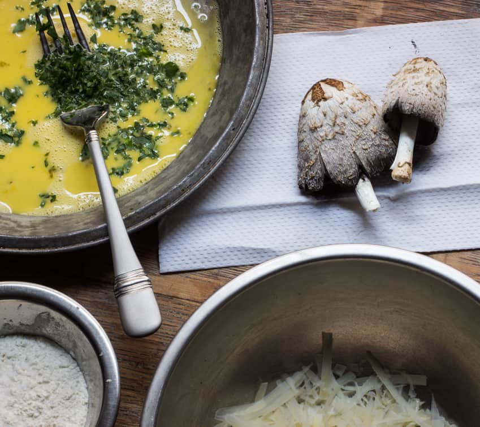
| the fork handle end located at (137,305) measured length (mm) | 35 |
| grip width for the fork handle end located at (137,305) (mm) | 21 |
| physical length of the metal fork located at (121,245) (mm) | 189 |
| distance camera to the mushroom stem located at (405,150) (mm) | 500 |
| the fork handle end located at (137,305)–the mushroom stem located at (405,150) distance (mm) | 178 |
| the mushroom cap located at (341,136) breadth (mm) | 53 |
